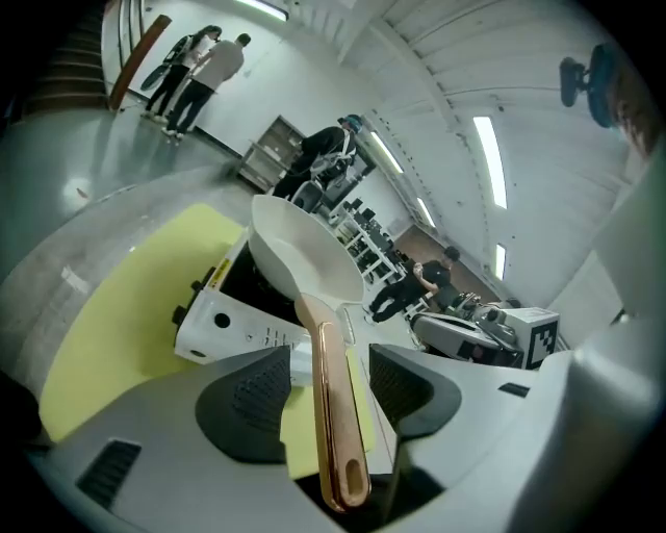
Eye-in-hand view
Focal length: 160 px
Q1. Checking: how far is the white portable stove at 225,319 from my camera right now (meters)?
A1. It's 0.198 m away.

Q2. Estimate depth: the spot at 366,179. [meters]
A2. Maybe 4.759 m.

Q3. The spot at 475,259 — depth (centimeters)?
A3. It's 343.0 cm away.

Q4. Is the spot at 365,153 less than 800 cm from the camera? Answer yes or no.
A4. Yes

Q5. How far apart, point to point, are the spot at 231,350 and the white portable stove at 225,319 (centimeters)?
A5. About 4.6 cm apart.

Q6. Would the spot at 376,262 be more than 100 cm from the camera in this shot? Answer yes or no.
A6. Yes

